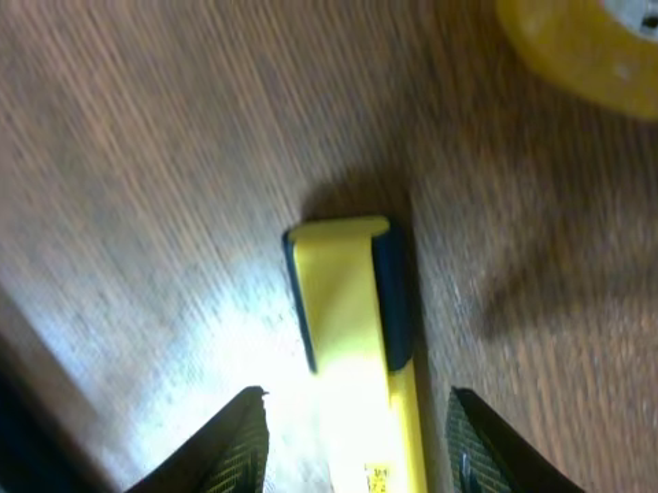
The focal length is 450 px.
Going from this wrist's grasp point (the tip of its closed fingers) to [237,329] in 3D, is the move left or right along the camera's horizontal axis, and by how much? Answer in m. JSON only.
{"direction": "left", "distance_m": 0.030}

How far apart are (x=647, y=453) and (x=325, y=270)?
0.322ft

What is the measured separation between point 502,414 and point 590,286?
4.1 centimetres

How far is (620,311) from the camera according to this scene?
9.4 cm

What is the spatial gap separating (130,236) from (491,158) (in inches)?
3.40

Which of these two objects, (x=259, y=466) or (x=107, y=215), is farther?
(x=107, y=215)

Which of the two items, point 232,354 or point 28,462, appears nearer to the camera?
point 232,354

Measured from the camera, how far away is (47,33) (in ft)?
0.314

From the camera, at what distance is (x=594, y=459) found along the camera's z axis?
11.2 cm

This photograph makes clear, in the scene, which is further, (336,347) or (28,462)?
(28,462)

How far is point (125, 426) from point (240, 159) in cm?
9.9

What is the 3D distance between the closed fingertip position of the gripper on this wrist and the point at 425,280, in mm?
32

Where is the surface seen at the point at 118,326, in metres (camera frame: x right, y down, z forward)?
(-0.058, 0.022, 0.126)

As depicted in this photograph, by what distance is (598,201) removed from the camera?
8.5cm

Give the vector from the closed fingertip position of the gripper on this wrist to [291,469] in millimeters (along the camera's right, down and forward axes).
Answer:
(-18, 34, 42)

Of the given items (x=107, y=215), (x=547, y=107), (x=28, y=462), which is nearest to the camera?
(x=547, y=107)

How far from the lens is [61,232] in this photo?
117 mm

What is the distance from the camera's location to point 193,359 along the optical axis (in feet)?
0.413

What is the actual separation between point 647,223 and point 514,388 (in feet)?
0.162

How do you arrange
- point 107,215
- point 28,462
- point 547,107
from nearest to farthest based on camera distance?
point 547,107
point 107,215
point 28,462

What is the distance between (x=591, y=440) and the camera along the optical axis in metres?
0.109

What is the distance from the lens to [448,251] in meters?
0.097

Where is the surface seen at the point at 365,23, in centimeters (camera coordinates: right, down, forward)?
(0.7, -4.1, 8.2)

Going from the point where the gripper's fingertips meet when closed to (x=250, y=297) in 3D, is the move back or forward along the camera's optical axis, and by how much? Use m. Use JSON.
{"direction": "forward", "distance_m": 0.018}

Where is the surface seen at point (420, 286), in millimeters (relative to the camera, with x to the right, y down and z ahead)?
(21, 9, 102)

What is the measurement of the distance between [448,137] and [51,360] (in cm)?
13.1

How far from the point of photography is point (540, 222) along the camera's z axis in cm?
8.9
